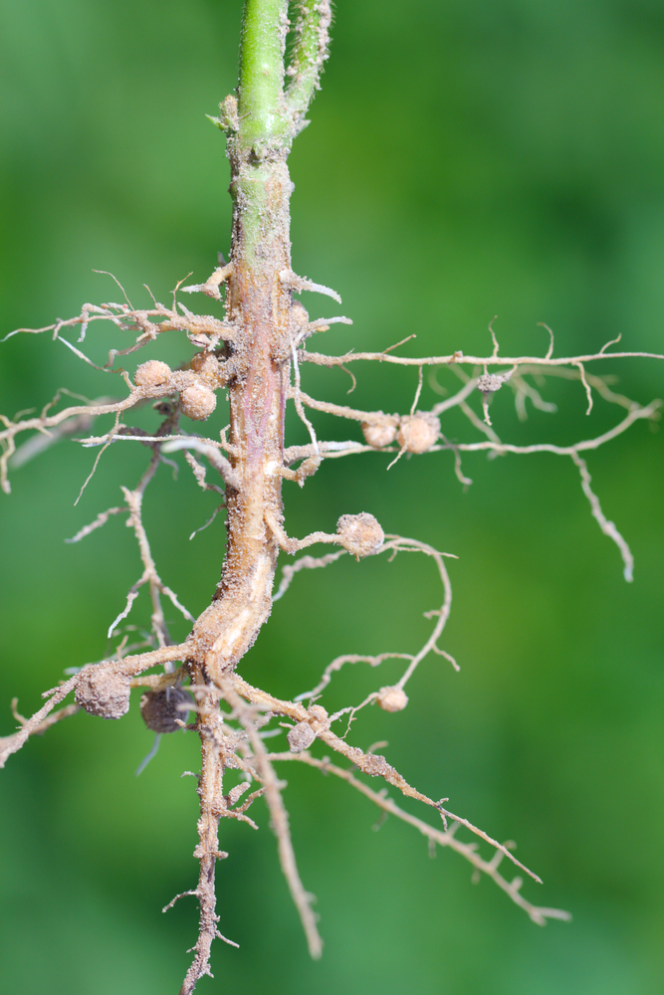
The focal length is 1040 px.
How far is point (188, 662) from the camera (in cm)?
13.4
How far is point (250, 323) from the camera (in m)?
0.132
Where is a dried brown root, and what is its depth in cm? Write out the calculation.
Pixel: (436, 836)
Opposite edges: (272, 755), (567, 919)
Span in the image = √((567 - 272)² + (919 - 755)²) = 338 px
Real span ≈ 4.0 cm
Depth = focal length × real span / span in the image = 1040 × 4.0 / 338 = 12.3 cm
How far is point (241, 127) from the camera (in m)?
0.128
